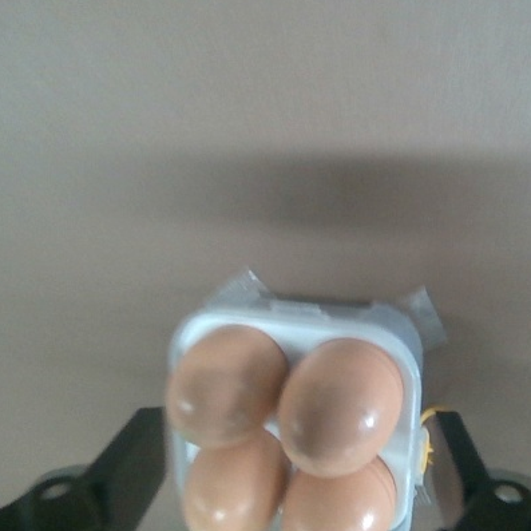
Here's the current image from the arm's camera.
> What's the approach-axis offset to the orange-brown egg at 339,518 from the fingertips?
1.6cm
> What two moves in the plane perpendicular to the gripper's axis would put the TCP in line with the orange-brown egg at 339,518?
Right by 1.1cm, down by 4.2cm
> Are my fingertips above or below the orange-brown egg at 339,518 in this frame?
Above
